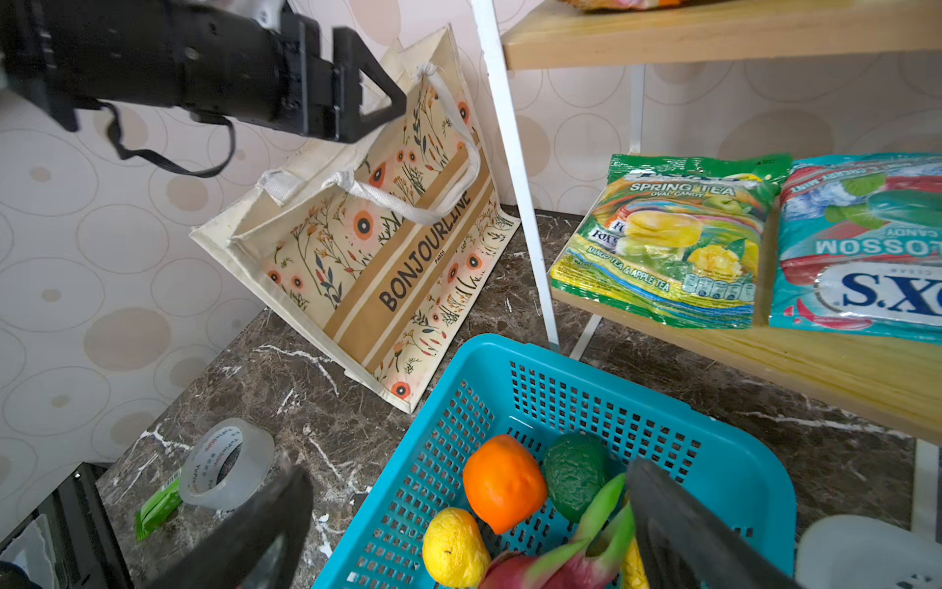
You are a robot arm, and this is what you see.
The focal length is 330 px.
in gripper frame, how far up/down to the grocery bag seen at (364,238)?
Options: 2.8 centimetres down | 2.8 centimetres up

2.8 centimetres down

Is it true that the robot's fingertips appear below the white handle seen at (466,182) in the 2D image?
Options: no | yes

yes

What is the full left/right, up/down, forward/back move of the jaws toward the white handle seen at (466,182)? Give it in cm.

0.1 centimetres to the left; 1.3 centimetres up; 37.9 centimetres forward

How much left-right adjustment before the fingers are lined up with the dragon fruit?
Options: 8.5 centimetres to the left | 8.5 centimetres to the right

8.5 centimetres to the right

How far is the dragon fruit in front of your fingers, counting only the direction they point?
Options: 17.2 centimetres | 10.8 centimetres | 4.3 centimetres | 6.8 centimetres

6.8 centimetres

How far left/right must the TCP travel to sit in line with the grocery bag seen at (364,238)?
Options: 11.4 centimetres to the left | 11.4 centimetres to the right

11.4 centimetres to the left

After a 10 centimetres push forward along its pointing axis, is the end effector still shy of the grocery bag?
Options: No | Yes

Yes

